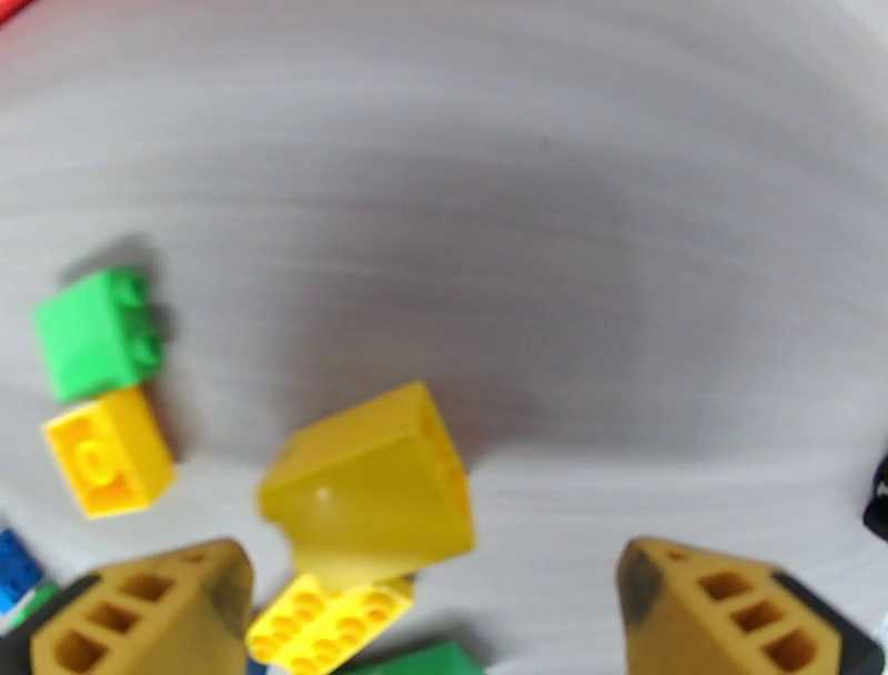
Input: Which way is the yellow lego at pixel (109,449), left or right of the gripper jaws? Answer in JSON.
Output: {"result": "left"}
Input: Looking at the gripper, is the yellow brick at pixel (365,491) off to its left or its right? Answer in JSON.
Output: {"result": "left"}
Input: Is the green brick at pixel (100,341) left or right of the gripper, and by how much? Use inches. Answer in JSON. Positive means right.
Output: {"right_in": -3.6}
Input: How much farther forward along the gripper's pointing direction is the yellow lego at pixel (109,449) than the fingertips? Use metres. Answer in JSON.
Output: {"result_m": 0.016}
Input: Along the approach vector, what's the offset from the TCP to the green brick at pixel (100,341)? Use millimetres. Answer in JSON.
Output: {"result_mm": 28}
